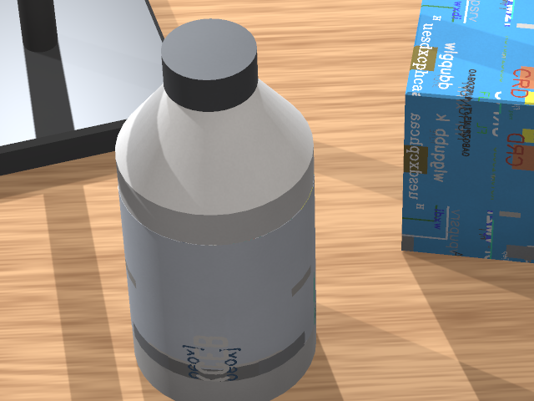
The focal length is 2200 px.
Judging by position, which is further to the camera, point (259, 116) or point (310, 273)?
point (310, 273)

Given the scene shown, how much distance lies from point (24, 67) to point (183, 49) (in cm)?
19.4

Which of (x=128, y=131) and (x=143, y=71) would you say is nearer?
(x=128, y=131)

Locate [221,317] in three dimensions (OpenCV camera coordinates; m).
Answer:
(-0.015, 0.039, 0.724)

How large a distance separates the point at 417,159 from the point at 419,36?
0.142ft

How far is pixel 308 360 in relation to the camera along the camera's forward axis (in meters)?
0.766

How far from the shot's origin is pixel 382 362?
77.0 centimetres

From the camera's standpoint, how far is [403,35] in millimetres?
900

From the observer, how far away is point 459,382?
2.502 feet

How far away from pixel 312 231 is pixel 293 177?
0.036 m

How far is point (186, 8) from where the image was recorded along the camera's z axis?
916 millimetres

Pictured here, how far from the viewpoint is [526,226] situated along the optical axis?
790mm

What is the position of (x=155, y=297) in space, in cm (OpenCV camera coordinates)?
(-3.7, 3.2, 72.8)

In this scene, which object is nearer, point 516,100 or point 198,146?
point 198,146

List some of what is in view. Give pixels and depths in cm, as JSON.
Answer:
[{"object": "bottle", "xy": [219, 224], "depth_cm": 69.5}]

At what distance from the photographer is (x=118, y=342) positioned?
2.560 ft

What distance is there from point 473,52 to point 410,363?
0.111m

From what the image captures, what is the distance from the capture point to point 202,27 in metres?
0.694
